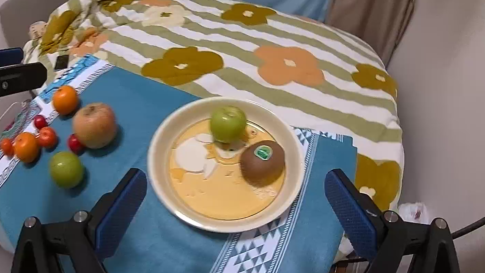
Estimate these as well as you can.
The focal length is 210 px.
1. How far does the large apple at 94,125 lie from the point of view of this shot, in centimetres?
That's 24.7 cm.
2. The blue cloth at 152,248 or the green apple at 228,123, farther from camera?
I think the green apple.
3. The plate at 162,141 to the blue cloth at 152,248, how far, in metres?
I'd say 0.144 m.
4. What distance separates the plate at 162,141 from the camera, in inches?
About 10.9 in from the camera.
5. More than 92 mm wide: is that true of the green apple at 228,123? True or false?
False
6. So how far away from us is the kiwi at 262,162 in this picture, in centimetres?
24.6 cm or so.
